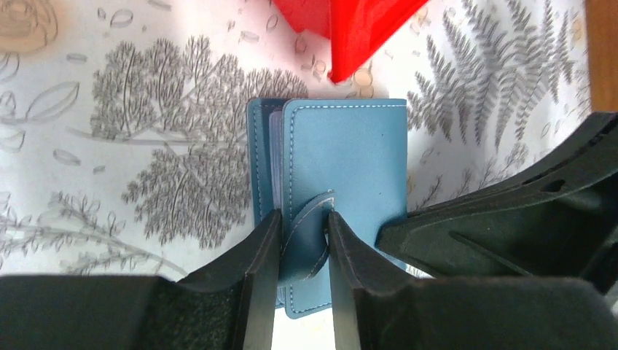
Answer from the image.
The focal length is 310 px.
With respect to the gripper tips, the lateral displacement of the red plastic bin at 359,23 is 1.8 centimeters right.
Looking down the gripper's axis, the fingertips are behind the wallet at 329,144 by 1.4 centimeters.
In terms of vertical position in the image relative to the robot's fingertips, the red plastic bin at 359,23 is further up.
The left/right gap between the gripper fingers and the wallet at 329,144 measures 1.0 centimeters right.
